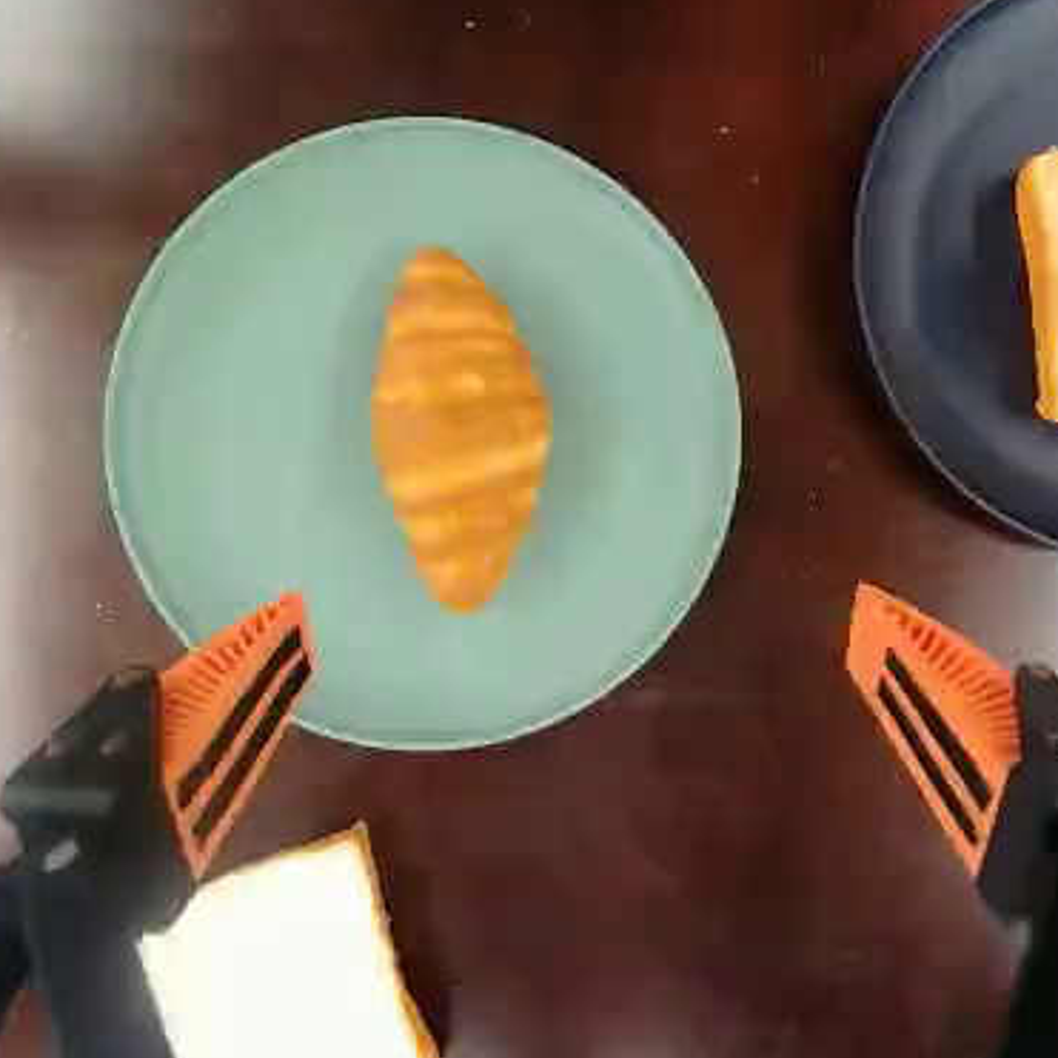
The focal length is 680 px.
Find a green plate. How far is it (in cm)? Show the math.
Location: (223, 346)
Endpoints: (164, 243), (684, 614)
Span in the image = √((684 − 164)² + (614 − 243)²) = 639 px
Physical span ≈ 25.7 cm
Distance from the camera = focal length × physical span / span in the image = 680 × 25.7 / 639 = 27.3 cm
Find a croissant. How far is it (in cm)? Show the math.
Location: (457, 429)
Endpoints: (460, 260), (460, 611)
Span in the image = 611 − 260 = 351 px
Physical span ≈ 13.6 cm
Distance from the camera = focal length × physical span / span in the image = 680 × 13.6 / 351 = 26.3 cm
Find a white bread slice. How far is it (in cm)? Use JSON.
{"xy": [283, 988], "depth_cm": 27.4}
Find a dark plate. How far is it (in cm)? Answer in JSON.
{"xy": [953, 101], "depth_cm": 27.8}
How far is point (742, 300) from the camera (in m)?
0.290
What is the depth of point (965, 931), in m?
0.298
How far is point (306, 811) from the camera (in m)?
0.292
